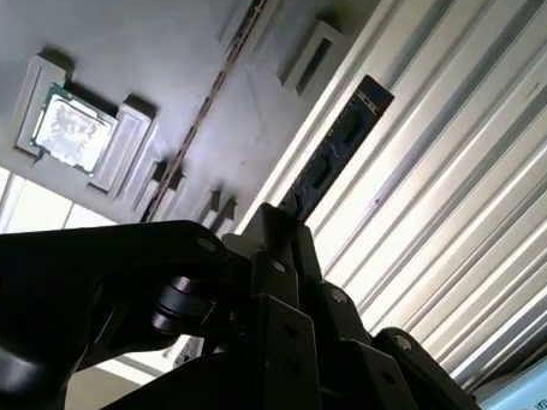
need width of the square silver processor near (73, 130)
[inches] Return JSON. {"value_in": 1.4}
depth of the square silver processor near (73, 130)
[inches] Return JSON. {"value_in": 9.8}
